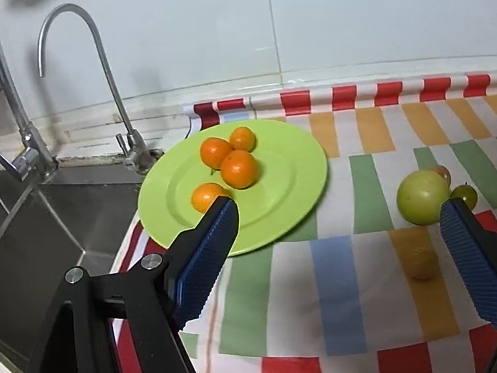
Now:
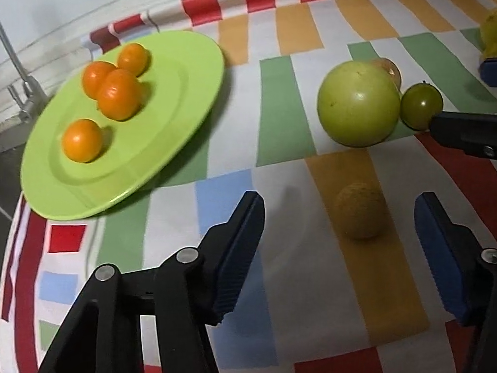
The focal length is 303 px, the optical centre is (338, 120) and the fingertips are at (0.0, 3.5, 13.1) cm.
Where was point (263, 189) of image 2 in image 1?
[359, 248]
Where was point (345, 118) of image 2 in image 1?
[415, 208]
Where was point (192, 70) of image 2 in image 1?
[298, 158]
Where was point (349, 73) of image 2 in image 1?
[421, 179]
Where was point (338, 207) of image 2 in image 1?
[407, 261]
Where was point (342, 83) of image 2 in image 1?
[415, 185]
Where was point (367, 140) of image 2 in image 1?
[428, 221]
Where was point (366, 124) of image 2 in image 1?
[429, 212]
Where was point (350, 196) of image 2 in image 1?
[415, 254]
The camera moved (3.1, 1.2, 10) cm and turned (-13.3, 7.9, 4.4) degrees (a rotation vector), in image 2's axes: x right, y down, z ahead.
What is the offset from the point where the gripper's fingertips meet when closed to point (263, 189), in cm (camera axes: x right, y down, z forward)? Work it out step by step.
Same point in image 1: (359, 248)
Lens distortion: too large to triangulate
Depth ≈ 16.2 cm
Right of the camera ≈ -4.2 cm
Down from the camera ≈ 3.9 cm
Offset = (right, down, depth) - fingertips = (-4.2, 3.9, 16.2) - (0.0, 3.5, 13.1) = (-4.2, 0.4, 3.1) cm
Would the fingertips close on that exact spot? no
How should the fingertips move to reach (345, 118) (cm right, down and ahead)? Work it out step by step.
Same point in image 1: (415, 208)
Lens distortion: too large to triangulate
Depth ≈ 16.3 cm
Right of the camera = (x - centre x) × depth / focal length = (345 - 338) × 16.3 / 303 = 0.4 cm
Down from the camera = (y - centre y) × depth / focal length = (118 - 120) × 16.3 / 303 = -0.1 cm
Offset = (right, down, depth) - fingertips = (0.4, -0.1, 16.3) - (0.0, 3.5, 13.1) = (0.4, -3.6, 3.2) cm
Would the fingertips close on that exact spot? no
